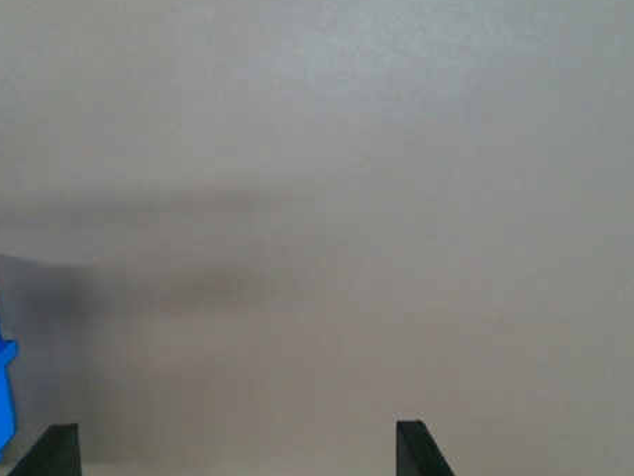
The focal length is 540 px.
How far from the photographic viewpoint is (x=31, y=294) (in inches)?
24.13

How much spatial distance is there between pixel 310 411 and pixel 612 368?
0.362 m

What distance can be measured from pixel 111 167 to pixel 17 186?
0.113 metres

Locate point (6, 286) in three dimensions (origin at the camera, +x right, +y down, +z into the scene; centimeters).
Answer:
(-37.0, 5.8, 60.9)

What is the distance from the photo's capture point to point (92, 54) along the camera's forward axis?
1.805 feet

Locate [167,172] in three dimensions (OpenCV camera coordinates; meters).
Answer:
(-0.167, -0.072, 0.584)

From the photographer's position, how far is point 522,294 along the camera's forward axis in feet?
2.079

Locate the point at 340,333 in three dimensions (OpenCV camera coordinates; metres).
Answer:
(0.027, 0.113, 0.638)

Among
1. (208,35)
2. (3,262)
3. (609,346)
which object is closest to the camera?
(208,35)

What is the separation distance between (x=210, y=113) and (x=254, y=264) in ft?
0.576

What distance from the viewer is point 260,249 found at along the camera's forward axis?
1.998 feet

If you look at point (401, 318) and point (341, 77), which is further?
point (401, 318)

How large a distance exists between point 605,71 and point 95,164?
1.810 feet

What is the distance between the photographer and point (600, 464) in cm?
69.2

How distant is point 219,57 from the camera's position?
21.91 inches

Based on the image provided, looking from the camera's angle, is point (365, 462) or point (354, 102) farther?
point (365, 462)

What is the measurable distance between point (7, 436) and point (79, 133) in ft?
1.252

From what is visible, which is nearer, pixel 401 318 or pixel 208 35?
pixel 208 35

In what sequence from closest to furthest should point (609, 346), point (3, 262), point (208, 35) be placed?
1. point (208, 35)
2. point (3, 262)
3. point (609, 346)

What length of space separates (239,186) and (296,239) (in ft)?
0.286

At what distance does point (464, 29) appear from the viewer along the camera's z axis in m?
0.560

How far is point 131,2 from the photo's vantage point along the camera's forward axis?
53.9 cm

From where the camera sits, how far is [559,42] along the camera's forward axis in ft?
1.859
